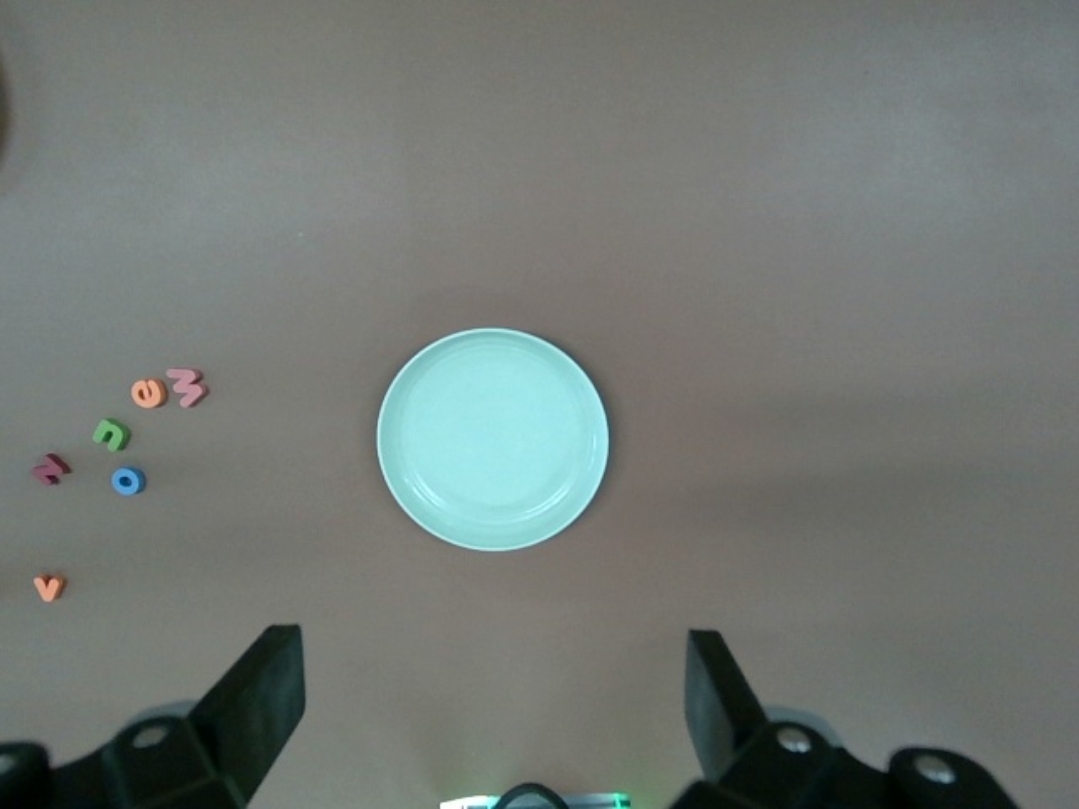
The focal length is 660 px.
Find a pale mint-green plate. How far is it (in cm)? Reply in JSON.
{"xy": [493, 420], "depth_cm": 57.7}
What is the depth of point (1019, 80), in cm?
51.9
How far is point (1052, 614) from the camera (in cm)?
61.3
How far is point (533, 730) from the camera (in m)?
0.65
